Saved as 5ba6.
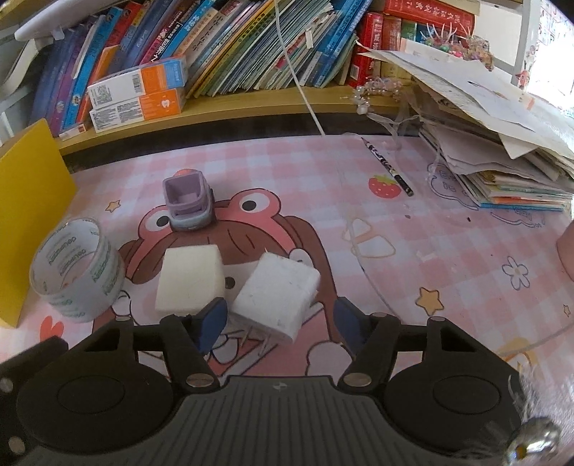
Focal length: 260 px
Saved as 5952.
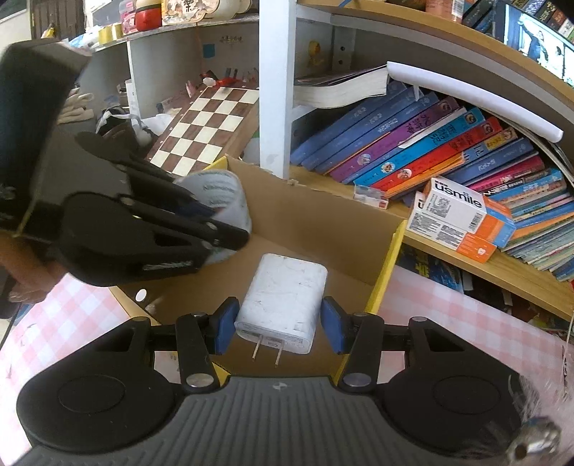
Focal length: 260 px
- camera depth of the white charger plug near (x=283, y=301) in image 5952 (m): 0.132
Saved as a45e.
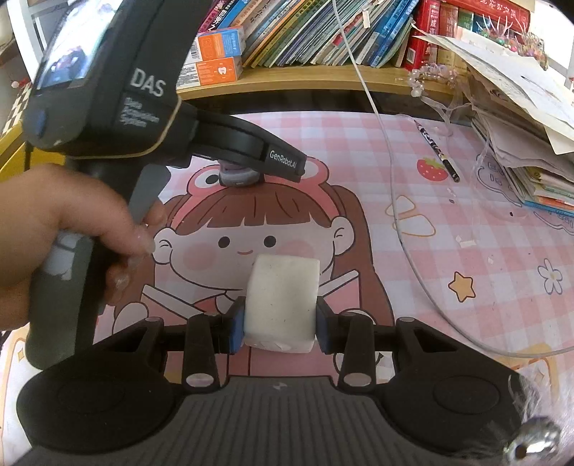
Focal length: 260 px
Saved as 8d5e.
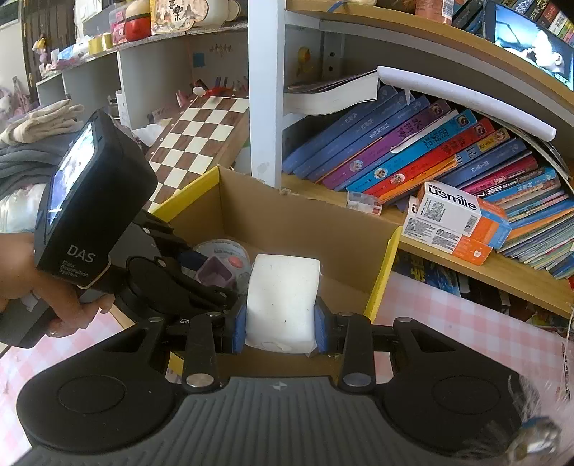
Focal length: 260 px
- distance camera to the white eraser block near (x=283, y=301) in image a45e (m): 0.129
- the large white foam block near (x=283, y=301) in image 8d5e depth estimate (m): 0.128
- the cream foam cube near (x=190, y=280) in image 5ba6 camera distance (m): 0.168
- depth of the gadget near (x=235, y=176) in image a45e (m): 0.230
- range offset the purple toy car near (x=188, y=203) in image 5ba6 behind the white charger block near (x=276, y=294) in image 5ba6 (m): 0.044
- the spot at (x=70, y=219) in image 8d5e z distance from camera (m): 0.085
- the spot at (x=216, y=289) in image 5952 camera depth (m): 0.326
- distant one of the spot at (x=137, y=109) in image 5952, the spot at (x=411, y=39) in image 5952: spot at (x=137, y=109) in image 5952
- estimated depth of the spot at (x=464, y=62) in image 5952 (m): 0.324
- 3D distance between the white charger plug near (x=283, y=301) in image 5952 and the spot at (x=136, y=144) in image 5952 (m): 0.425
